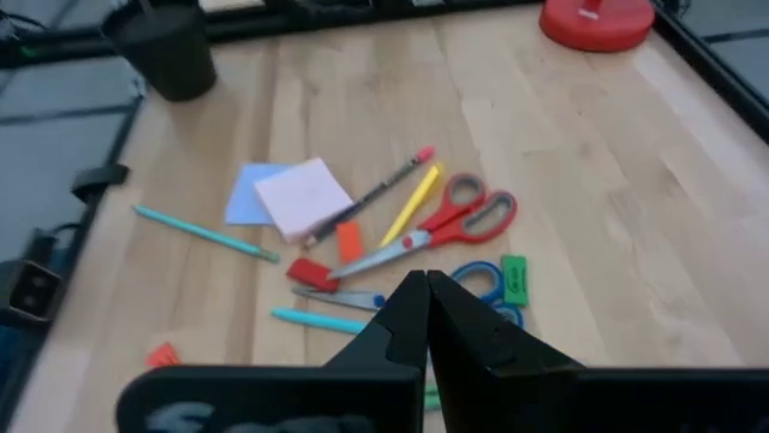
Of the blue scissors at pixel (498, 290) and the red block eraser at pixel (305, 271), how many sit further right in the photo than the red block eraser at pixel (305, 271): none or one? one
Which direction, left or right, do you sweep the blue scissors to get it farther from the gripper, as the camera sees it? right
